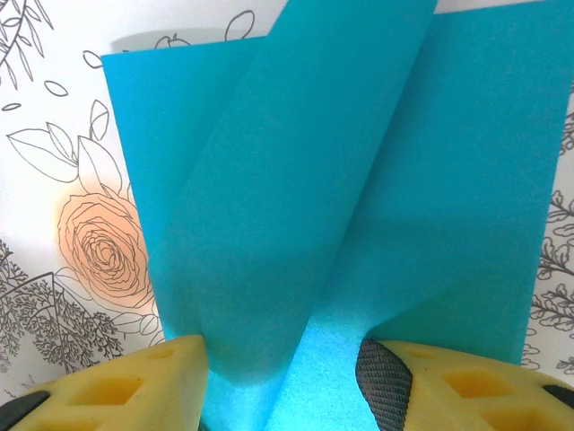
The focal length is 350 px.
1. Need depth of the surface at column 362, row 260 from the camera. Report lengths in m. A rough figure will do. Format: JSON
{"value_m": 0.08}
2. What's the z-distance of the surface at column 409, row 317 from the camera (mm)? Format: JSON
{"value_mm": 80}
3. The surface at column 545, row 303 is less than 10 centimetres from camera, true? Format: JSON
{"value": true}
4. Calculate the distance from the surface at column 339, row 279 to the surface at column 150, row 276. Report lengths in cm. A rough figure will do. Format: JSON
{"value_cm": 5}
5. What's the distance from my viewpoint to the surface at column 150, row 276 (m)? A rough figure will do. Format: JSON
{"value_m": 0.10}
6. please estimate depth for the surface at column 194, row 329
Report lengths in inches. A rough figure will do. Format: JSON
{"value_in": 4}
